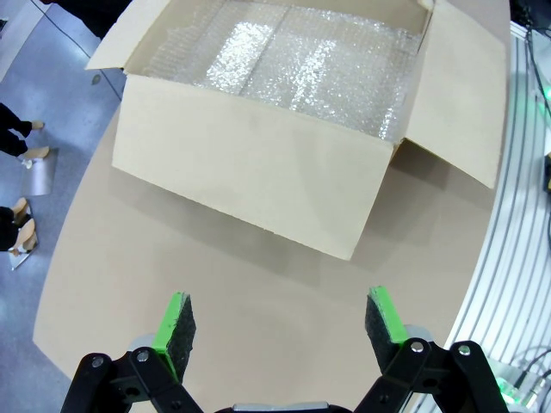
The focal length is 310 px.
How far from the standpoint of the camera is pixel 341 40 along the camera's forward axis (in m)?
0.423

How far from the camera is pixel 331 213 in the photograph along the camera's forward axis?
0.320 m

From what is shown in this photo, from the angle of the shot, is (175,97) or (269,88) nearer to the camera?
(175,97)

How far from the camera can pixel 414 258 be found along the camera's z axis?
35.8 centimetres

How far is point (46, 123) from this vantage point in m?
1.727

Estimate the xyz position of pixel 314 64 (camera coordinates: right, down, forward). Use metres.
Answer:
(0.058, -0.214, 0.420)

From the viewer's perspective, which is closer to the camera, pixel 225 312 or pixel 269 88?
pixel 225 312

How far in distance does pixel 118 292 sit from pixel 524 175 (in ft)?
2.160

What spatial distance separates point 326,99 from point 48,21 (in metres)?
3.371

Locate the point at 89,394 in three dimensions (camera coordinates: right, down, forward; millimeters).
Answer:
(-54, 53, 68)

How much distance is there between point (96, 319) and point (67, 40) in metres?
2.634

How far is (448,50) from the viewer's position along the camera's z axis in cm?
29.7

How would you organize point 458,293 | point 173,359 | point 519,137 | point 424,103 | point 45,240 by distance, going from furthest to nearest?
point 45,240
point 519,137
point 458,293
point 424,103
point 173,359

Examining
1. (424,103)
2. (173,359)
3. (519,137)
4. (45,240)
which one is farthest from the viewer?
(45,240)

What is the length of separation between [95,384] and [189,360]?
34.0cm

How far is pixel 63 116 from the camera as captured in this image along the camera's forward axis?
1704mm

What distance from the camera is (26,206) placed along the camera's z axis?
1.560m

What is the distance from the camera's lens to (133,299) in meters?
0.400

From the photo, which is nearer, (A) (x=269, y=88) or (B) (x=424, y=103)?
(B) (x=424, y=103)

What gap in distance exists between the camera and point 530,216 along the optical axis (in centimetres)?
38.0

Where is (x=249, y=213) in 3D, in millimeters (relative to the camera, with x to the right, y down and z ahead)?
(-29, 3, 345)

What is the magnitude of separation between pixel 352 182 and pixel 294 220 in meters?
0.074

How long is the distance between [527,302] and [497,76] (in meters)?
0.339
